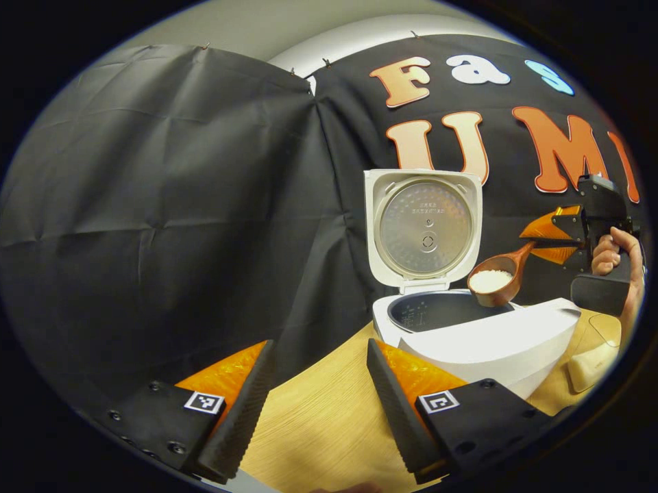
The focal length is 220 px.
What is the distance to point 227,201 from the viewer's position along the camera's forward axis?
1.866 ft

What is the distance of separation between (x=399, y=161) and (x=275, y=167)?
1.414 feet

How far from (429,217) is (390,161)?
449mm

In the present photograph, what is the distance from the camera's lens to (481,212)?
35.9 centimetres

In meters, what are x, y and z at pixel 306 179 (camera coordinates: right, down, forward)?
(-0.083, -0.295, 0.803)

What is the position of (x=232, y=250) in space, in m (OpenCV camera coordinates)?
(-0.272, 0.014, 0.573)

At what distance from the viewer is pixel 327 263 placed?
0.786 m

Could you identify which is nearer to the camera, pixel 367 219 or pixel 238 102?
pixel 367 219

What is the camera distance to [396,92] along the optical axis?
620mm

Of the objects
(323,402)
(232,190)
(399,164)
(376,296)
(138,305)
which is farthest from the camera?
(376,296)

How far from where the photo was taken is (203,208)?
0.513 m

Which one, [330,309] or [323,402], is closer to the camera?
[323,402]

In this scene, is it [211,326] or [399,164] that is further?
[399,164]

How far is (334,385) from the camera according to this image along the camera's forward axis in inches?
12.30

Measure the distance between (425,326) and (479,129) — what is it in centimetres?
62.7

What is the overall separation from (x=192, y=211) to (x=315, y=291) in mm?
496

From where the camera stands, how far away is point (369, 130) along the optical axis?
0.774m

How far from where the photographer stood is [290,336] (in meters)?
0.681

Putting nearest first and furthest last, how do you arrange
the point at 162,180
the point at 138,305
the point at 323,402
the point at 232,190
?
the point at 323,402 < the point at 138,305 < the point at 162,180 < the point at 232,190

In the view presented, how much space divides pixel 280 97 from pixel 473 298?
1108mm

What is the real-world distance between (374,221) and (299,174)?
1.665 ft

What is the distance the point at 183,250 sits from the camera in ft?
1.538

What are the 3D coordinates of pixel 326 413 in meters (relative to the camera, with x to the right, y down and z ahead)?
(0.001, 0.280, 0.235)
